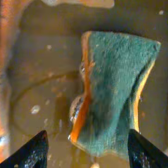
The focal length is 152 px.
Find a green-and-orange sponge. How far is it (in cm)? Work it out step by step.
Pixel: (114, 93)
Opposite edges: (102, 155), (122, 33)
Span in pixels = √((122 − 102)² + (155 − 33)²) = 124 px
Physical span ≈ 10.2 cm
Distance = focal length × physical span / span in pixels = 152 × 10.2 / 124 = 12.5 cm
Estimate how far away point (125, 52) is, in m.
0.122
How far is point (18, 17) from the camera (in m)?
0.133
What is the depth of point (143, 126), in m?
0.138
